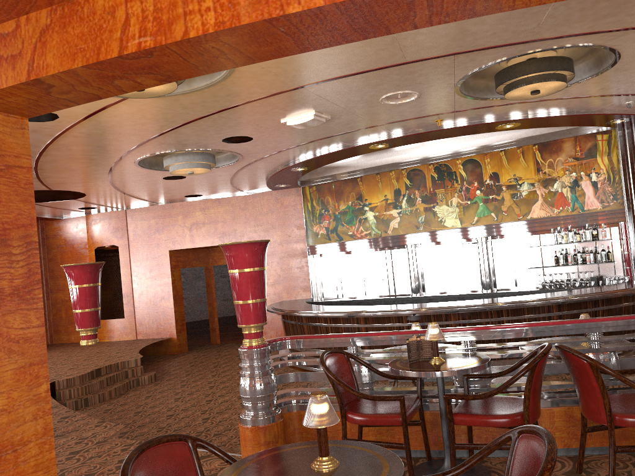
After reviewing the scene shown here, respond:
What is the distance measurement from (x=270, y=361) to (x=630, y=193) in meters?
7.46

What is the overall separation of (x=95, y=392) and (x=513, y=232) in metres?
7.61

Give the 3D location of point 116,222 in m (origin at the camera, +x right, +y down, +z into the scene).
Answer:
(-4.90, -0.56, 13.38)

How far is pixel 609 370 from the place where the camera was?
2.88 m

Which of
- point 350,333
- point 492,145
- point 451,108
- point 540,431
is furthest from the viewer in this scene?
point 492,145

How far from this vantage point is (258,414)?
3.90m

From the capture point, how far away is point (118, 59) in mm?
1561

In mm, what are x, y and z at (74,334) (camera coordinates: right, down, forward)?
(-6143, 2247, 13914)

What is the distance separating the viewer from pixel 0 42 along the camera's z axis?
1.70m

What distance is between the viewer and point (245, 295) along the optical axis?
3.94 metres

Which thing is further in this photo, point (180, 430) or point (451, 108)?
point (451, 108)

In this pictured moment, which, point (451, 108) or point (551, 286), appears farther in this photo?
point (551, 286)

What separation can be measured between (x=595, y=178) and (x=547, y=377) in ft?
12.6

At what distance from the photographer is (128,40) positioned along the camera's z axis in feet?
5.01

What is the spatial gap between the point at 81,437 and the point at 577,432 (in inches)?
168

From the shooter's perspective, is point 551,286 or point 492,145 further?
point 492,145

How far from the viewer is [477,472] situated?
346 centimetres

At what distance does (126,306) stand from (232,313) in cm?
1006

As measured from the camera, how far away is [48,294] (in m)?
14.2

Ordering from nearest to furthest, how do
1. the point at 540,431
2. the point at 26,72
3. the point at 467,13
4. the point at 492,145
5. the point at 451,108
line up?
1. the point at 467,13
2. the point at 26,72
3. the point at 540,431
4. the point at 451,108
5. the point at 492,145

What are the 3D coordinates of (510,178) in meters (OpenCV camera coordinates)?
(3.50, -1.23, 9.99)

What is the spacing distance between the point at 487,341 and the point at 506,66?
368 centimetres

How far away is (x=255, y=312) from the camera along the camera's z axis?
3.95m
